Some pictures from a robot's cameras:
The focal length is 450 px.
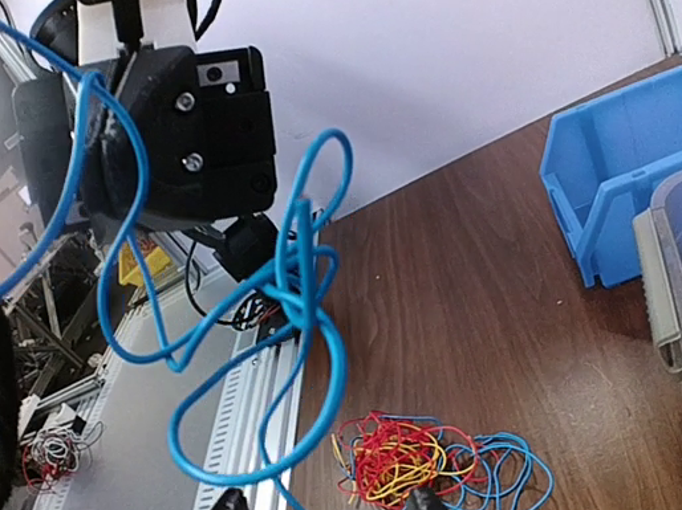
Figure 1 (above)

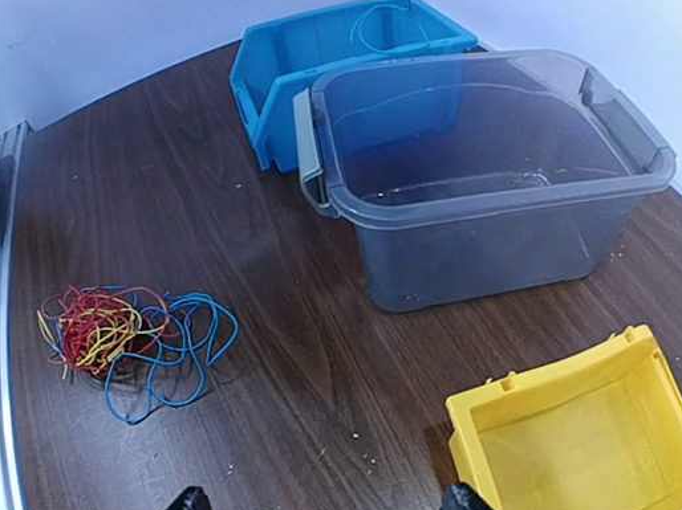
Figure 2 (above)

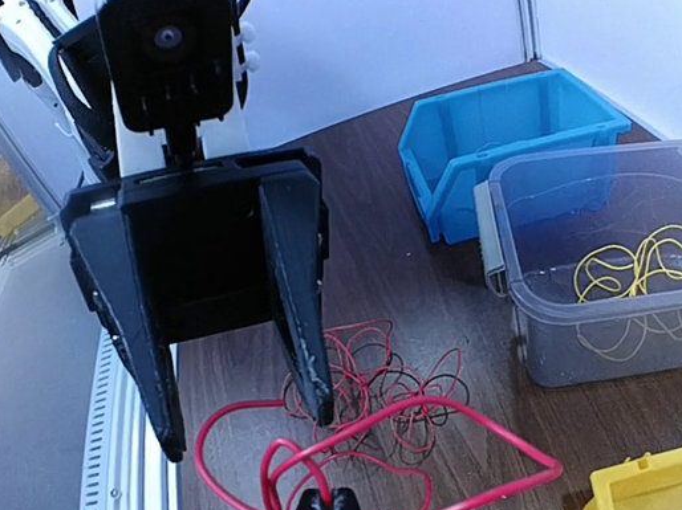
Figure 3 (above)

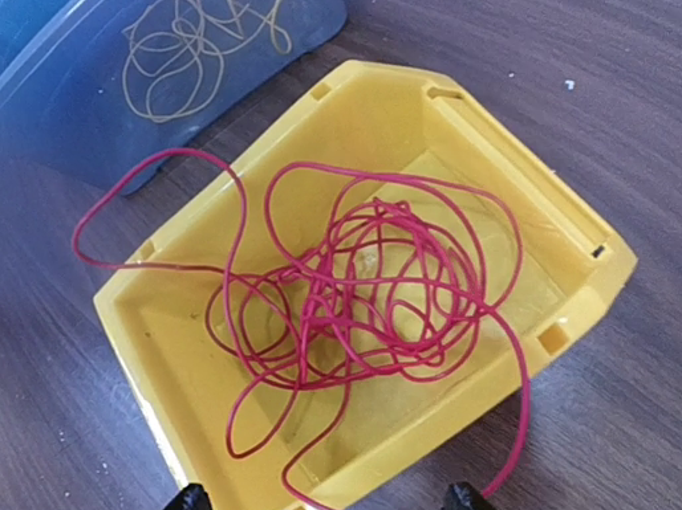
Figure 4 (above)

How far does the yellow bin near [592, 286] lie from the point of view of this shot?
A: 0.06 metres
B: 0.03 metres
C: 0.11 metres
C
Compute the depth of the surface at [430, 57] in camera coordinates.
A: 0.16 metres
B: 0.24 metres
B
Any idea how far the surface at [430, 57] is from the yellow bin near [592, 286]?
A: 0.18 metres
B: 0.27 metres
A
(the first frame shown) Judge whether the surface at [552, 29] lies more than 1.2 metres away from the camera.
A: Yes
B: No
B
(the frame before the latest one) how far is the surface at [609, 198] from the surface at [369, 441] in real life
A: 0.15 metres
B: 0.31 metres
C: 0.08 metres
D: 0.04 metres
B
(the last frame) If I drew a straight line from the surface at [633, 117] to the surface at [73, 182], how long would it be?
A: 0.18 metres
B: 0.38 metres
B
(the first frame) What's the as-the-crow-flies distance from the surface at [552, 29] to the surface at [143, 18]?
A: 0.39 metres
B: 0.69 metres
B
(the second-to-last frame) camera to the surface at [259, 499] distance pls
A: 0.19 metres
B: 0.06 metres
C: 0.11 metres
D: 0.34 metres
D
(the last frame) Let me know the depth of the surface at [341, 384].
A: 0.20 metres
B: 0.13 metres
A
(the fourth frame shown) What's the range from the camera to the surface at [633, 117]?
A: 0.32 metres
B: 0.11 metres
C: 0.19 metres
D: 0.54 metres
C
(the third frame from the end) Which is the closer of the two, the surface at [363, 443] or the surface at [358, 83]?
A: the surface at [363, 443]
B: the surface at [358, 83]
A
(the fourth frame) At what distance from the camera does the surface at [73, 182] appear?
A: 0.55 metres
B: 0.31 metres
B
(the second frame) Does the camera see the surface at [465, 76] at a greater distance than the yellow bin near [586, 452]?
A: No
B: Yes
B
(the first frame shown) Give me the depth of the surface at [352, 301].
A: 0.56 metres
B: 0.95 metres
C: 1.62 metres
A
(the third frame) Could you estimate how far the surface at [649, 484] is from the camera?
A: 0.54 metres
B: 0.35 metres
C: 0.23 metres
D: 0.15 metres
C
